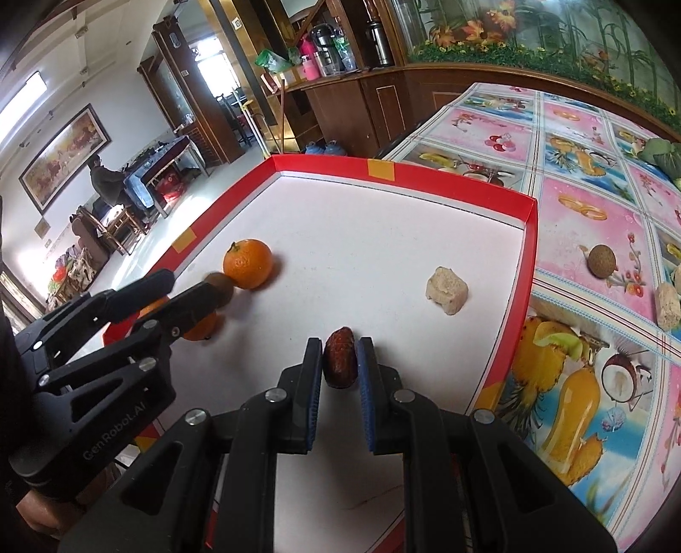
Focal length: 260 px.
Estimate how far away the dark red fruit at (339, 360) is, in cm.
12.1
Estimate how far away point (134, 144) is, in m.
2.939
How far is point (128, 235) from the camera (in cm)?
265.3
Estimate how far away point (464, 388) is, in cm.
10.6
